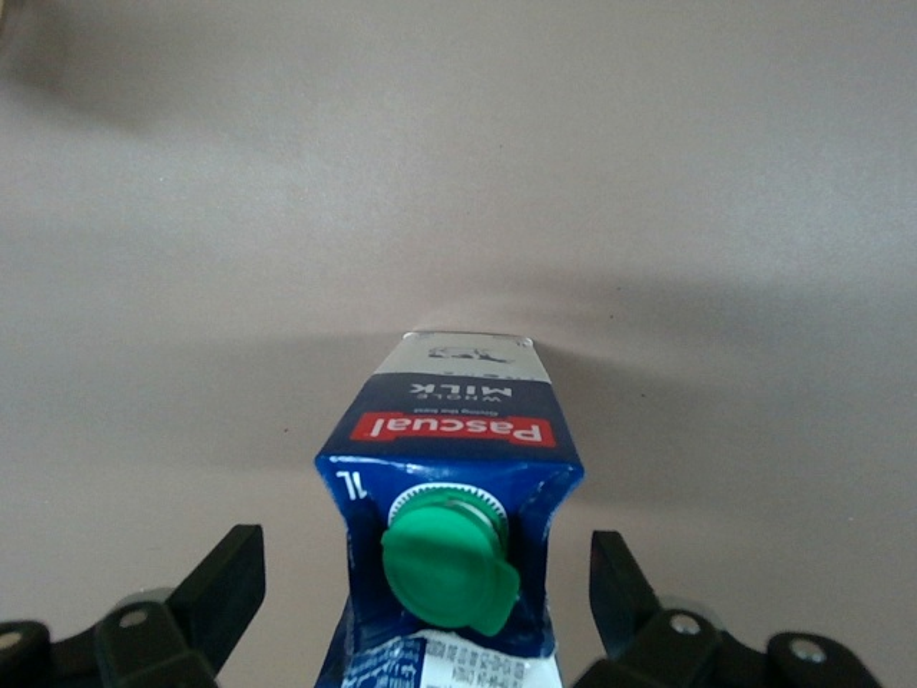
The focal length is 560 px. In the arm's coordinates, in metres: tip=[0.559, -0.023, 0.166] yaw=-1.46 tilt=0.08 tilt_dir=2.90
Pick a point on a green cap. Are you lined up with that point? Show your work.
Green cap: at (446, 571)
Spot straight below the gripper: (428, 560)
Error right in the image: about 0.008 m
Error up in the image: about 0.016 m
Image right, in the arm's axes = (cos(yaw), sin(yaw)) = (cos(-1.46), sin(-1.46)) = (0.111, -0.994)
Image up, in the arm's axes = (-sin(yaw), cos(yaw)) = (0.994, 0.111)
Move = error right * image right + error up * image up = 0.008 * (0.111, -0.994) + 0.016 * (0.994, 0.111) = (0.017, -0.006) m
New position = tip + move = (0.559, -0.023) + (0.017, -0.006) = (0.576, -0.029) m
Distance to move = sqrt(0.017^2 + (-0.006)^2) = 0.018 m
Lined up (within 0.02 m)? 0.018 < 0.02, so yes
